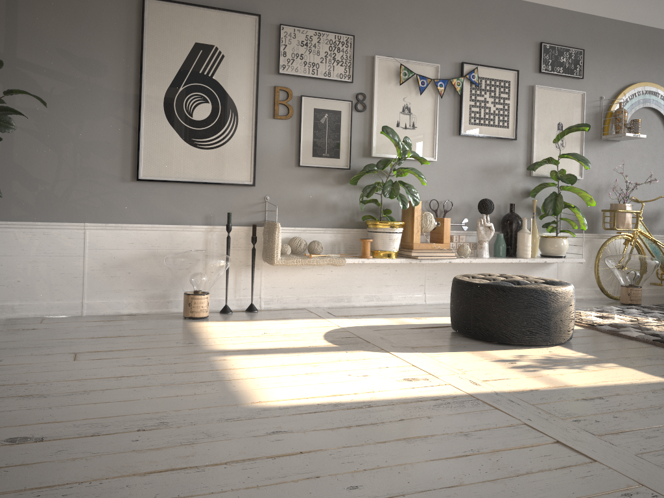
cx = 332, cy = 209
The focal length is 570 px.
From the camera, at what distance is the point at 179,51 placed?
3.92m

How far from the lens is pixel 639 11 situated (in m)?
5.52

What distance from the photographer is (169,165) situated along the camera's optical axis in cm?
391

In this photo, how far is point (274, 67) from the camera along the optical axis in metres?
4.20

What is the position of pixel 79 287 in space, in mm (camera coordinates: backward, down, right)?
(-3726, 505, -1640)

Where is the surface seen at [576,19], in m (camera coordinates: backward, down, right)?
(-5.24, -1.73, 2.23)

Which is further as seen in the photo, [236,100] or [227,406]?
[236,100]

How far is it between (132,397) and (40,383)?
1.43 feet

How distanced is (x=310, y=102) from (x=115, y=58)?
4.53 ft

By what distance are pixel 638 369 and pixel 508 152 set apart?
2.53 m

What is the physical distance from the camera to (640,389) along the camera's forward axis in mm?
2475

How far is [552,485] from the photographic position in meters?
1.55

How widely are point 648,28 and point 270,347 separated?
4929 millimetres

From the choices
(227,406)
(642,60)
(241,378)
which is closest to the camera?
(227,406)

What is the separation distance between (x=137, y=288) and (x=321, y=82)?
1987 millimetres

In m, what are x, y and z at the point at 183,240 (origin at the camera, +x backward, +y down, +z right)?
(-3.97, 0.21, -1.03)

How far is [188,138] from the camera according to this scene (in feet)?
13.0

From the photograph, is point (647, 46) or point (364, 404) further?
point (647, 46)

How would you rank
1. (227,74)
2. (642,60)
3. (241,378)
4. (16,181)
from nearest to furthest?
(241,378) → (16,181) → (227,74) → (642,60)

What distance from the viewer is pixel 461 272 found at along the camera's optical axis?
4804 millimetres

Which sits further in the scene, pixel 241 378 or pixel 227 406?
pixel 241 378

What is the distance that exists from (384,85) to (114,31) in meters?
1.99

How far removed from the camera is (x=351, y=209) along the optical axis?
14.5 feet
